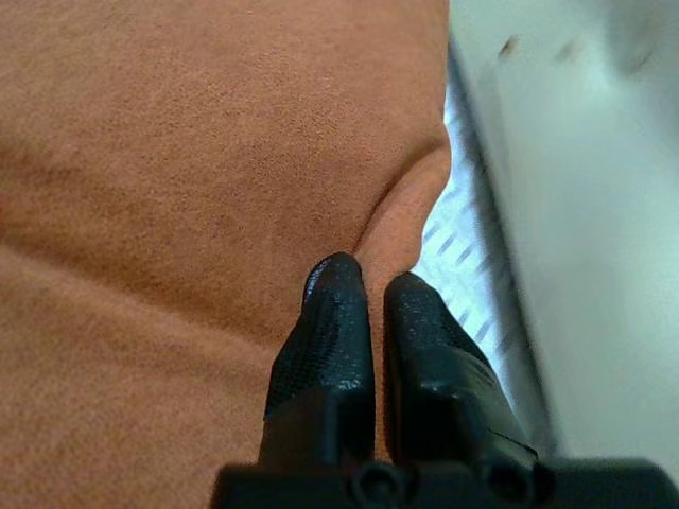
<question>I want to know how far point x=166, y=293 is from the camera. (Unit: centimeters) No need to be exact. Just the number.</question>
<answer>9</answer>
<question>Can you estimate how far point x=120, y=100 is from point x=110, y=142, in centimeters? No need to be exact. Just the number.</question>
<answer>1</answer>
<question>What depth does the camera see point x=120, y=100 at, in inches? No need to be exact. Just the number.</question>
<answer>4</answer>
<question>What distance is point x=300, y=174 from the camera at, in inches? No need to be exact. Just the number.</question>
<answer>4</answer>
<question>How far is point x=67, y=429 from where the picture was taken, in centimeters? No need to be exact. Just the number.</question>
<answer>8</answer>
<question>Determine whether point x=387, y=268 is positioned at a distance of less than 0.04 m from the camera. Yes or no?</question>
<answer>No.</answer>
